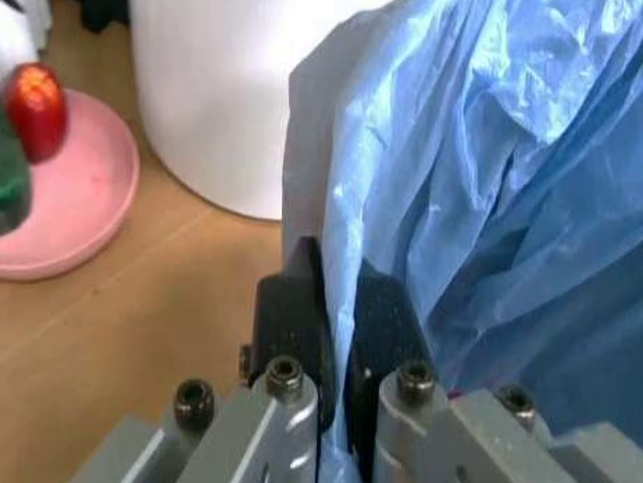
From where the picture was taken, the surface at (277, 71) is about 428 mm away.
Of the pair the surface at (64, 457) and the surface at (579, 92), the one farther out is the surface at (64, 457).
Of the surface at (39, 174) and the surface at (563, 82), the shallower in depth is the surface at (563, 82).
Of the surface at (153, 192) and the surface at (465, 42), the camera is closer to the surface at (465, 42).
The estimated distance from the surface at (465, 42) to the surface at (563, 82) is 44 mm.
